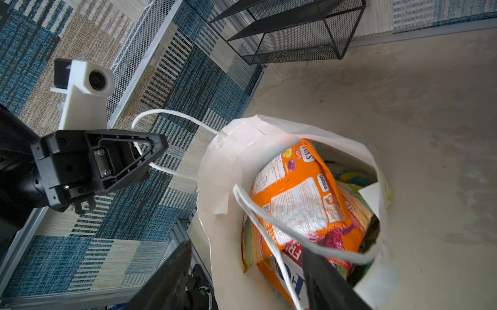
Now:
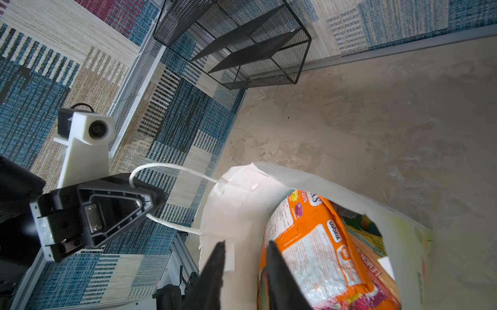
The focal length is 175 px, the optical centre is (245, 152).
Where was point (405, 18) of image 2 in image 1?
out of view
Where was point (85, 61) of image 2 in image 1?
[80, 5]
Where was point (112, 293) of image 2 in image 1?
[103, 280]
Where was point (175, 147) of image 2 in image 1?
[181, 126]
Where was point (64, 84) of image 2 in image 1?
[52, 32]
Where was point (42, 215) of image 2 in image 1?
moved
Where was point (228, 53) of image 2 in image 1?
[250, 21]
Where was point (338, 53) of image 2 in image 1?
[390, 28]
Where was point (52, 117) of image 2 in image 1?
[36, 72]
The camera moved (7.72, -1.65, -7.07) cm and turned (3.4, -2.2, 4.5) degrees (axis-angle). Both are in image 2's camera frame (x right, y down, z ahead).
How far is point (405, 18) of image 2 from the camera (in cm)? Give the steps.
In image 1: out of view, so can't triangulate
Estimated depth ≈ 35.0 cm
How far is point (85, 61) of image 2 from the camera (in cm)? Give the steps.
In image 1: (80, 5)
Lens distortion: small, but non-square pixels can throw off triangulation
Estimated depth ≈ 51.5 cm
